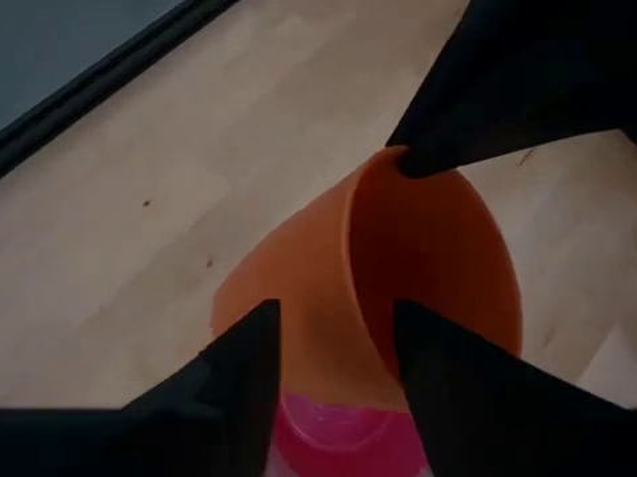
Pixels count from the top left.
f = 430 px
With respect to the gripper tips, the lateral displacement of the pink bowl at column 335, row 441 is 17 mm right.
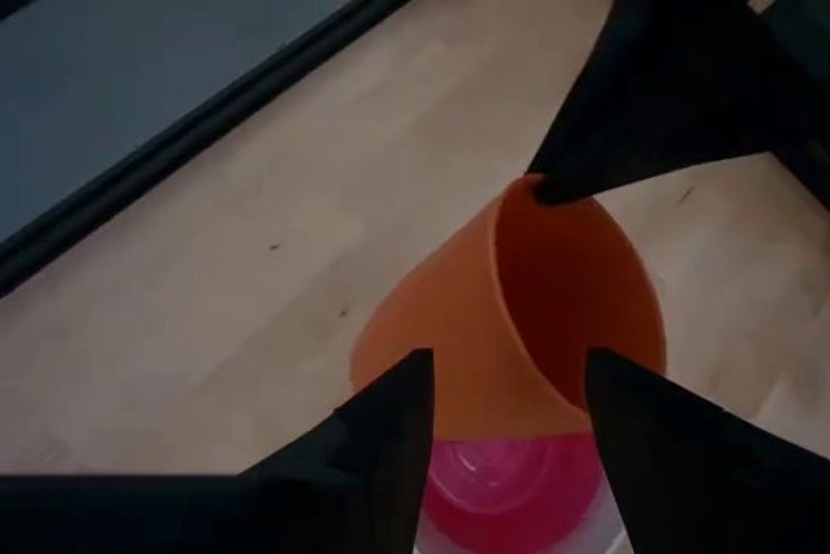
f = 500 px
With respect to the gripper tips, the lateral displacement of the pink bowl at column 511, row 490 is 21 mm right.
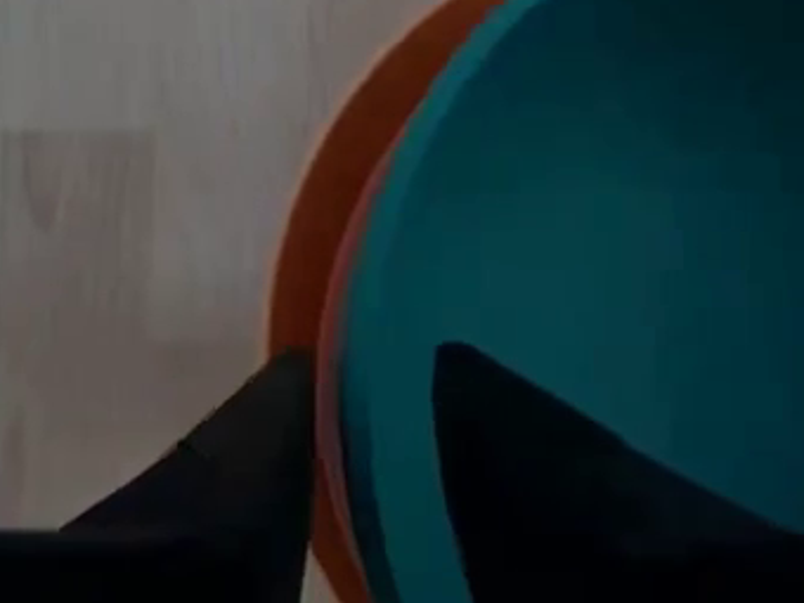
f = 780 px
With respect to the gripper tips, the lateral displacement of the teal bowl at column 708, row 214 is 73 mm right.
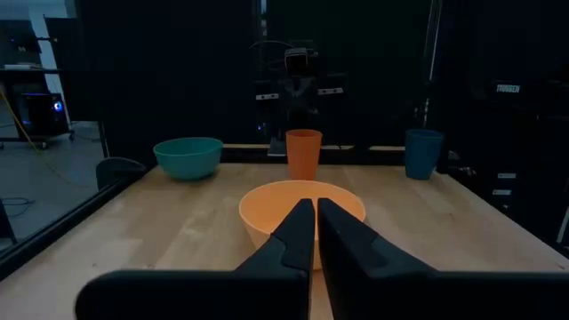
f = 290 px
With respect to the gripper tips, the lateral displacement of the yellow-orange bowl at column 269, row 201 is 35 mm left.
